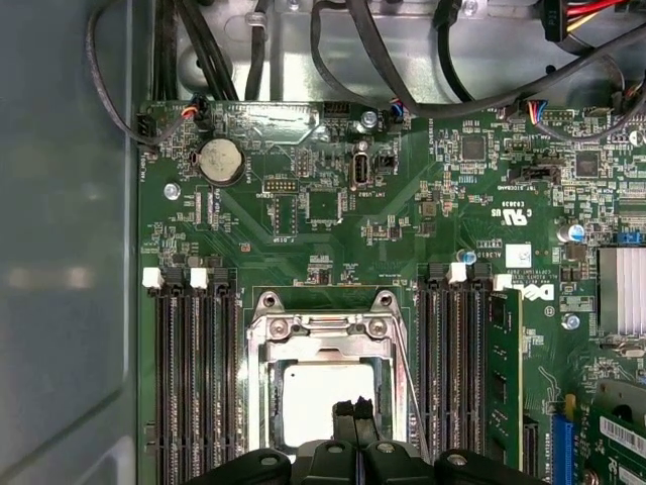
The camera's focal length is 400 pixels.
Let me check the distance from the spot at pixel (288,462) to the spot at pixel (455,186). Report lengths in inches.
The spot at pixel (288,462) and the spot at pixel (455,186) sit about 5.9 in from each other.
Compute the norm of the vector from the spot at pixel (509,25) to the spot at pixel (268,122). Report lengths in inches.
Measured in 3D, the distance from the spot at pixel (509,25) to the spot at pixel (268,122) is 5.6 in.
For this image, determine the depth of the spot at pixel (457,57). Report lengths in inches.
The estimated depth of the spot at pixel (457,57) from the camera is 8.3 in.
Please report the distance between the lens and the spot at pixel (509,25). Report lengths in inches.
Looking through the camera, the spot at pixel (509,25) is about 8.4 in away.
The spot at pixel (455,186) is less than 19 in from camera, true?
Yes
Can you tell how far the spot at pixel (231,463) is from the camera in inches?
From the lens, the spot at pixel (231,463) is about 3.6 in away.
How much farther than the spot at pixel (288,462) is the spot at pixel (268,122) from the camera in inches?
The spot at pixel (268,122) sits deeper in the scene than the spot at pixel (288,462), by 3.8 in.
